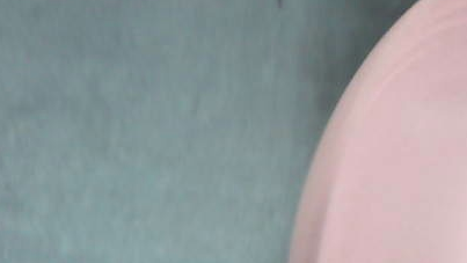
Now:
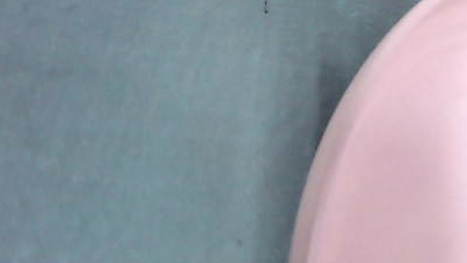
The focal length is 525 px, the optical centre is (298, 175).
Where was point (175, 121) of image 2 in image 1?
[172, 168]
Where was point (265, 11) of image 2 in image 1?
[278, 5]
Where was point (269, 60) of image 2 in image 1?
[283, 80]
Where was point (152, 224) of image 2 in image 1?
out of view
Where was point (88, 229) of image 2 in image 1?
out of view
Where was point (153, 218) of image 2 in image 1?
out of view
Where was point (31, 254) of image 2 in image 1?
out of view
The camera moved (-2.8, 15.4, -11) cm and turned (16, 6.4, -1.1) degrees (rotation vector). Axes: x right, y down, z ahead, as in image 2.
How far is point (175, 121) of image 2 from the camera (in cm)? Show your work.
Match in image 1: (172, 168)
Lens distortion: small
Without the rotation = (172, 168) rotated by (-16, -6.4, 1.1) degrees = (100, 317)
Disparity in y = 317 - 121 = 196 px
Pixels from centre = 317 - 175 = 142 px
Depth = (focal length * move down - pixels from centre * move ahead) / disparity = (525 * 15.4 - 142 * (-11)) / 196 = (8085 - (-1562)) / 196 = 9647 / 196 = 49.2 cm
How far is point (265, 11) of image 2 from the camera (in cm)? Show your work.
Match in image 1: (278, 5)
Lens distortion: small
Without the rotation = (278, 5) rotated by (-16, -6.4, 1.1) degrees = (223, 156)
Disparity in y = 156 - 11 = 145 px
Pixels from centre = 156 - 175 = -19 px
Depth = (focal length * move down - pixels from centre * move ahead) / disparity = (525 * 15.4 - (-19) * (-11)) / 145 = (8085 - 209) / 145 = 7876 / 145 = 54.3 cm
